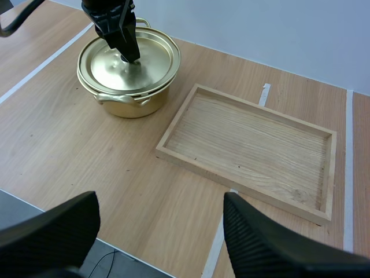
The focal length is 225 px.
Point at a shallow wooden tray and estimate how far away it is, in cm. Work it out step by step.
Position in the image: (251, 148)
Edge pixels: (175, 115), (333, 181)
Apparent size = sqrt((333 - 175)**2 + (181 - 115)**2) = 171 px
Physical size ~ 25.9 cm
Distance from the camera = focal length * physical size / apparent size = 225 * 25.9 / 171 = 34.1 cm
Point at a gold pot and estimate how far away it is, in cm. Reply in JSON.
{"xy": [130, 100], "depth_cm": 31.2}
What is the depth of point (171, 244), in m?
0.29
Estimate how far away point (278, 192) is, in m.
0.33
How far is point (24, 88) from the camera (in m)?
0.42
